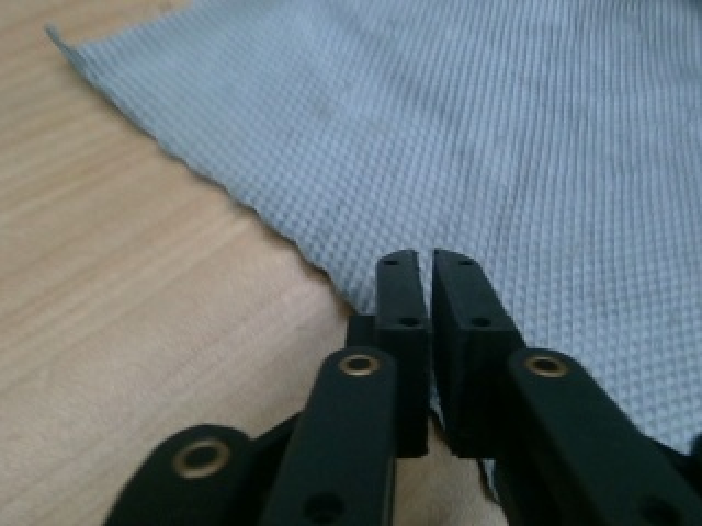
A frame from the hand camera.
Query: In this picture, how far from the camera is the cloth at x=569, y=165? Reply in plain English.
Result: The cloth at x=569, y=165 is at a depth of 0.186 metres.
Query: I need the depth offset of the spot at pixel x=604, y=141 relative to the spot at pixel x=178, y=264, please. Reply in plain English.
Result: Compared with the spot at pixel x=178, y=264, the spot at pixel x=604, y=141 is farther from the lens by 0.042 metres.
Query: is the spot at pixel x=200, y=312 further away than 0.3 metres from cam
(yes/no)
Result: no
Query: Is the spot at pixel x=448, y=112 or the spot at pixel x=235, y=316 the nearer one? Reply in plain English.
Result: Between the spot at pixel x=235, y=316 and the spot at pixel x=448, y=112, the nearer to the camera turns out to be the spot at pixel x=235, y=316.
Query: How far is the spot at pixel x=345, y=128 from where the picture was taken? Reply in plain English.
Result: The depth at the spot at pixel x=345, y=128 is 0.185 metres.
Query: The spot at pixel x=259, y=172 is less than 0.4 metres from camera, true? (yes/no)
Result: yes
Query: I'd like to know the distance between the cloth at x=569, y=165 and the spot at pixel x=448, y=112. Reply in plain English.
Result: Measured point to point, the cloth at x=569, y=165 and the spot at pixel x=448, y=112 are 0.053 metres apart.
